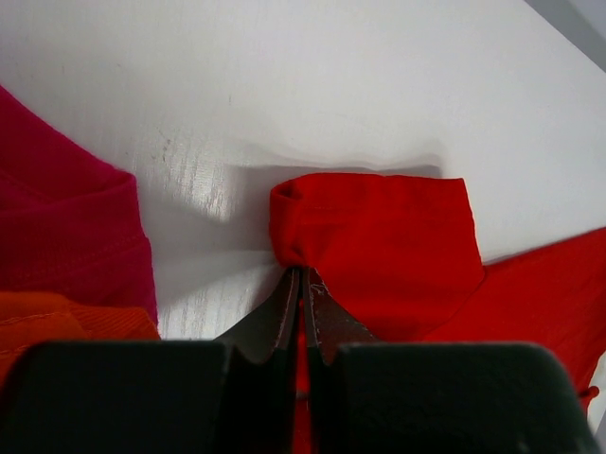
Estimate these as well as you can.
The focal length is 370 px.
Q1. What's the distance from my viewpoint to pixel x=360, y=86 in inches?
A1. ~6.3 inches

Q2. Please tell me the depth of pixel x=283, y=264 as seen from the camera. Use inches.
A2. ~6.3 inches

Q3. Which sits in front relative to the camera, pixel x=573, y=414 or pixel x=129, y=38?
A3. pixel x=573, y=414

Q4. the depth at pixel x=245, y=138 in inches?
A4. ~5.4 inches

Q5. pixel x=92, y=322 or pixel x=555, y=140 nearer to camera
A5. pixel x=92, y=322

